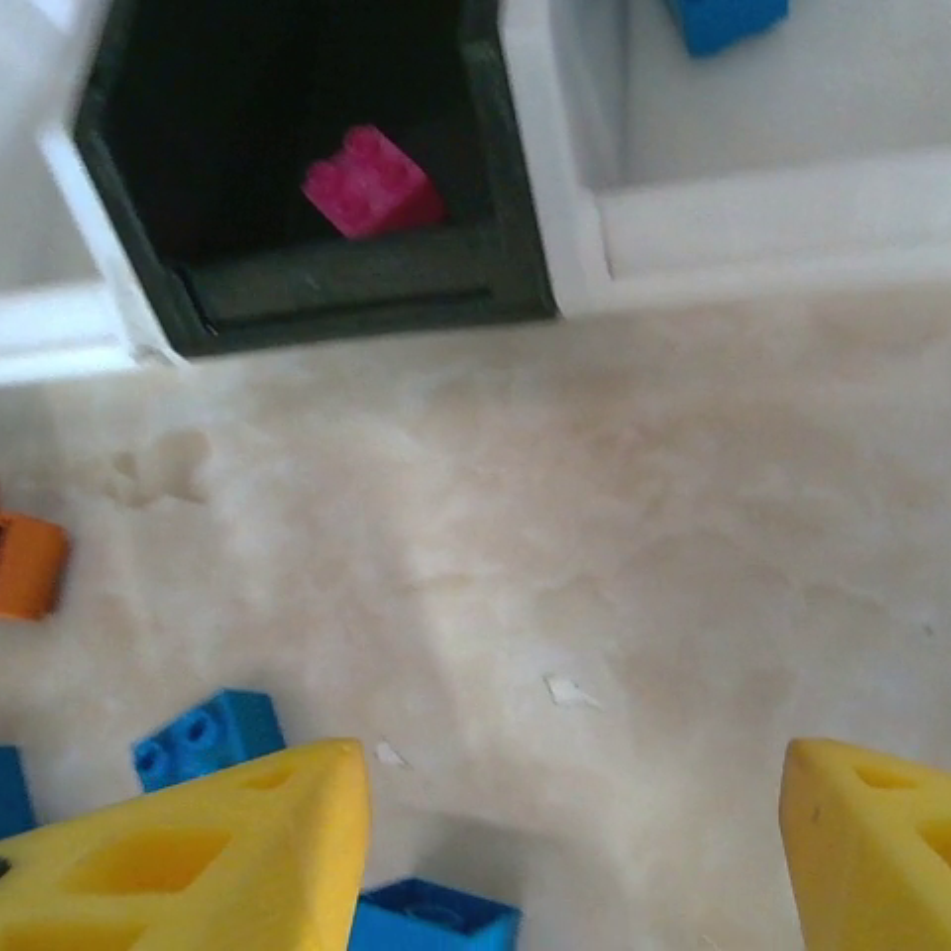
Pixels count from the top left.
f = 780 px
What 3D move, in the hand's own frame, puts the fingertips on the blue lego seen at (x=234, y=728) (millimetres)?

left 88; down 73; forward 86

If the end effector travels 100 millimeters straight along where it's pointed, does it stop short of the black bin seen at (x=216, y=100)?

Yes.

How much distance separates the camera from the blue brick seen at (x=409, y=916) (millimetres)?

164

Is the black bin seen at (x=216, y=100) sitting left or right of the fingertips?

left

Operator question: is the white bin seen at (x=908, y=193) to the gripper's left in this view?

No.

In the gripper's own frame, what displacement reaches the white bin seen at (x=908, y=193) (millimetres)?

right 74; up 56; forward 112

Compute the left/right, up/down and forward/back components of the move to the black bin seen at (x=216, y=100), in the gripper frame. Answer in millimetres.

left 111; up 76; forward 202

